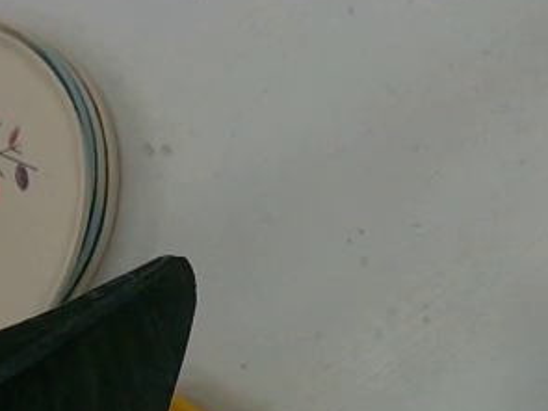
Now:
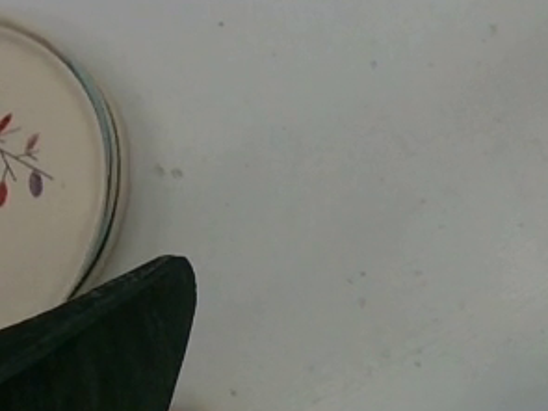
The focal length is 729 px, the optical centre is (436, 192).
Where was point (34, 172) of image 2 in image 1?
[19, 165]
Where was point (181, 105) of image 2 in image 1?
[162, 80]
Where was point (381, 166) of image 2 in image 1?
[369, 117]
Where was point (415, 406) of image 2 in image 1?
[426, 363]
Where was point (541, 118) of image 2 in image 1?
[533, 43]
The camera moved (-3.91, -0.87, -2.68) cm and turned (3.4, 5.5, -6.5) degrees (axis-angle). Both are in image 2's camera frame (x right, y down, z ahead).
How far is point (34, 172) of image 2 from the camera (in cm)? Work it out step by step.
In image 1: (19, 165)
Lens distortion: small
Corrected for the turn = (19, 165) rotated by (-3.4, -5.5, 6.5) degrees = (-75, 154)
Shift in x = -75 − 34 = -109 px
Pixels from centre = -75 − 436 = -511 px
Depth = (focal length × move right − pixels from centre × move ahead) / shift = (729 × (-3.91) − (-511) × (-2.68)) / (-109) = (-2850.39 − 1369.48) / (-109) = -4219.87 / (-109) = 38.7 cm
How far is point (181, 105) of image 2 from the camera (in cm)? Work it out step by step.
In image 1: (162, 80)
Lens distortion: small
Corrected for the turn = (162, 80) rotated by (-3.4, -5.5, 6.5) degrees = (95, 85)
Shift in x = 95 − 181 = -86 px
Pixels from centre = 95 − 436 = -341 px
Depth = (focal length × move right − pixels from centre × move ahead) / shift = (729 × (-3.91) − (-341) × (-2.68)) / (-86) = (-2850.39 − 913.88) / (-86) = -3764.27 / (-86) = 43.8 cm
